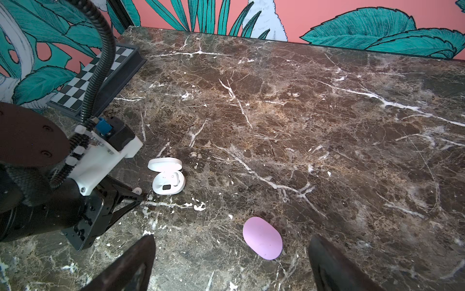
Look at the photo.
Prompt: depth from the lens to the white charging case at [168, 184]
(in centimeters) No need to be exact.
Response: 29cm

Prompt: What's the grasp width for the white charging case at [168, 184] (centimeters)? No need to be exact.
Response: 5cm

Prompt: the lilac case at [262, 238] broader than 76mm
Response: nope

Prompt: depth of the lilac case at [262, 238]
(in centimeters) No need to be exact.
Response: 23cm

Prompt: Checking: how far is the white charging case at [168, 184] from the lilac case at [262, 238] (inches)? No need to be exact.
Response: 7in

